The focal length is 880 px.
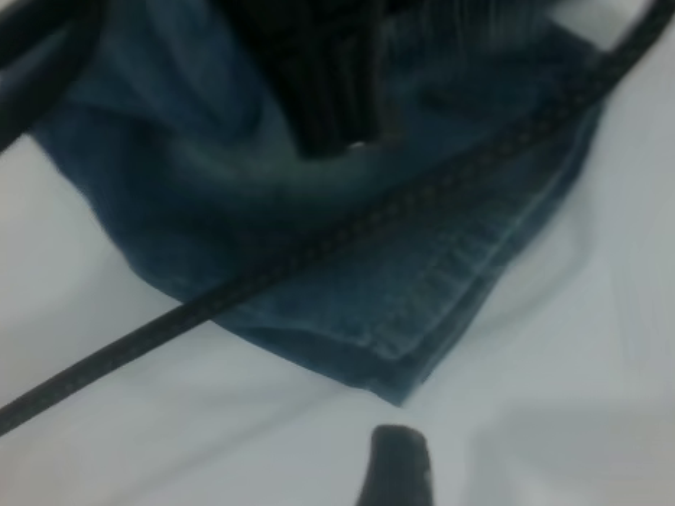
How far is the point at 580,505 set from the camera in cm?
39.4

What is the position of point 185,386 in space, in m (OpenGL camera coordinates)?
(-0.074, -0.066, -0.430)

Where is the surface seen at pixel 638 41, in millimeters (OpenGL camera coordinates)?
(149, 105, -442)

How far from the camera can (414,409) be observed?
413 mm

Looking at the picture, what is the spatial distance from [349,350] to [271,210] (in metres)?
0.080

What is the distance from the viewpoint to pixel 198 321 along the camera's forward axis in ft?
1.400

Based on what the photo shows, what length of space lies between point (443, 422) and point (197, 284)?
0.135 metres

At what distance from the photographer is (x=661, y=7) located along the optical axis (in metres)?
0.444

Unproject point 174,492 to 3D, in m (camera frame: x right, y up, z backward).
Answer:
(-0.078, -0.114, -0.419)

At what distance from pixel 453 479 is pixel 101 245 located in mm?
211

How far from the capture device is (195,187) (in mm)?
438

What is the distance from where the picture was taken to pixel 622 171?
0.428 meters

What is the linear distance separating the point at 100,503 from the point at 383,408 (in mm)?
143

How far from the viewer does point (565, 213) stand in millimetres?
427

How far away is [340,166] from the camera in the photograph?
1.419 ft

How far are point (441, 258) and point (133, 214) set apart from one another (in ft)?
0.511

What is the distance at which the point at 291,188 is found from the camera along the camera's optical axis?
0.432 metres

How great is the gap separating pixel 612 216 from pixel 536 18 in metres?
0.105
